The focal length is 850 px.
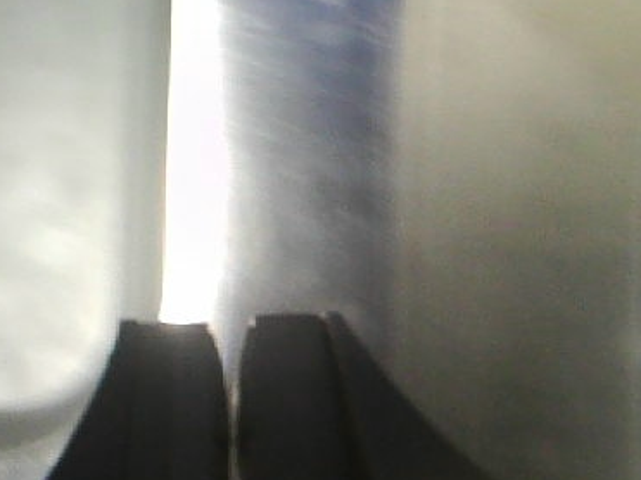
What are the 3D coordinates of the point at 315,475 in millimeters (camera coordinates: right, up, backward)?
(-1, -23, -88)

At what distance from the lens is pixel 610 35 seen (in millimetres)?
217

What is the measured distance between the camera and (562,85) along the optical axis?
0.712ft

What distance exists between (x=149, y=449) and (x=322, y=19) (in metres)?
0.15

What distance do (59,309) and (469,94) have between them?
0.11 metres

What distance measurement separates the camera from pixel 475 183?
212 mm

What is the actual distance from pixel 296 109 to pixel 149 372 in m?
0.13

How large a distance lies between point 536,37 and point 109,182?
0.11 meters

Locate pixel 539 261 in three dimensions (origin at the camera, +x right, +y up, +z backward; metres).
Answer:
(0.057, -0.005, -0.233)

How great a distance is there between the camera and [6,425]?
0.20 metres

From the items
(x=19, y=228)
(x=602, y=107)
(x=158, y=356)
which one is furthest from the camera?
(x=602, y=107)

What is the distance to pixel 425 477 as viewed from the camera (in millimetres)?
81

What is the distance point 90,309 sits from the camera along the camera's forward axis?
0.20 meters

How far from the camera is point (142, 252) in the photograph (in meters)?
0.20

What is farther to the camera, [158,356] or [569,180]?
[569,180]

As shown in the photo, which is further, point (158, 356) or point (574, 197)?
point (574, 197)

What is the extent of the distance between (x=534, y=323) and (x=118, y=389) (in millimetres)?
162

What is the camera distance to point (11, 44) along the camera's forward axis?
210 millimetres

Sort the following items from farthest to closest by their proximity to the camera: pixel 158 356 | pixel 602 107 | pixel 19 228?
pixel 602 107 → pixel 19 228 → pixel 158 356

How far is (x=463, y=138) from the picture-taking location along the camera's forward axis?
21.3cm

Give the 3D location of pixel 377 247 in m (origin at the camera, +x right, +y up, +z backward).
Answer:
(0.014, -0.002, -0.209)

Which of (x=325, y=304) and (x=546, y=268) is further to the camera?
(x=546, y=268)

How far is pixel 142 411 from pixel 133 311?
11.9 centimetres
